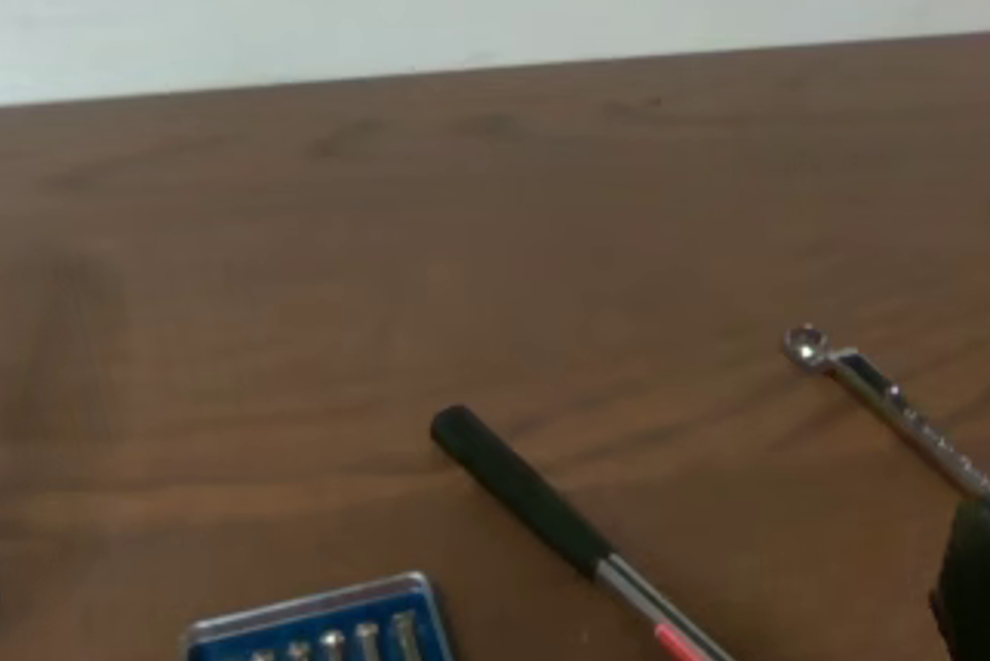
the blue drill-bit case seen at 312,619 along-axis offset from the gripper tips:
14.1 cm.
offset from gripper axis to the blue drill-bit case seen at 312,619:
Left: 4.2 cm, down: 15.5 cm.
